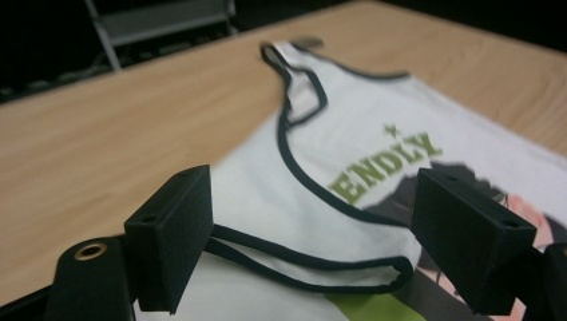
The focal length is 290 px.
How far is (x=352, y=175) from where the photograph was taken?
0.23 metres

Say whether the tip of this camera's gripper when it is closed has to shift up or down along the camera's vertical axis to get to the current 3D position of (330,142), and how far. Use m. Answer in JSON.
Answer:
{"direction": "up", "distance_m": 0.024}

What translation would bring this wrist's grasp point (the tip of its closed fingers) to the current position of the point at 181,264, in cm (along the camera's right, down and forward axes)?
(-3.6, 1.9, -3.8)

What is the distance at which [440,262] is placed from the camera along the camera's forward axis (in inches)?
3.42

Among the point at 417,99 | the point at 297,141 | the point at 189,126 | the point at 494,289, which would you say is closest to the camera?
the point at 494,289

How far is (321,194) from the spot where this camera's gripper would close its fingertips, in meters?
0.10

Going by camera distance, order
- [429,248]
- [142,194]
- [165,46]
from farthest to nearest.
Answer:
[165,46] → [142,194] → [429,248]

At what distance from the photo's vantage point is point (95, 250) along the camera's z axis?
0.06m

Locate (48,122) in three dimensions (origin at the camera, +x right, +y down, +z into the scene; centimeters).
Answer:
(-23.1, -3.8, 28.4)

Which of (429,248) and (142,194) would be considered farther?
(142,194)

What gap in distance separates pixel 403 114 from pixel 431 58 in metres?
0.16

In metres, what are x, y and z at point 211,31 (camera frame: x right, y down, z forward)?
(-0.523, -0.946, 2.110)

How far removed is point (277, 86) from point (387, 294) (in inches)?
9.68

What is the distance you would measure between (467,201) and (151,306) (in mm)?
85

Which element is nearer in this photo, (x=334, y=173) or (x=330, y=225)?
(x=330, y=225)

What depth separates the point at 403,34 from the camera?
455 millimetres

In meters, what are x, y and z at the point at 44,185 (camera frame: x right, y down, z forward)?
(-0.187, 0.019, 0.225)

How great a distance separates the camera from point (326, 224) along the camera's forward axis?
193mm

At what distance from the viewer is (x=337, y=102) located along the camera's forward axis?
0.31 m

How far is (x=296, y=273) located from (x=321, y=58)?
0.938 feet

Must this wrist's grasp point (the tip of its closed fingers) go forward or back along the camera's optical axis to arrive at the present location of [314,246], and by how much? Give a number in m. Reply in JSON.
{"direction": "forward", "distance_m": 0.068}

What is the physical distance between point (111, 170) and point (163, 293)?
204 millimetres

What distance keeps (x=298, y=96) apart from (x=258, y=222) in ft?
0.54

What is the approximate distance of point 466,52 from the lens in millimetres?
407

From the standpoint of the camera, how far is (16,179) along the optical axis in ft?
0.75

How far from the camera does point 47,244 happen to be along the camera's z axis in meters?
0.19

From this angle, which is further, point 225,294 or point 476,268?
point 225,294
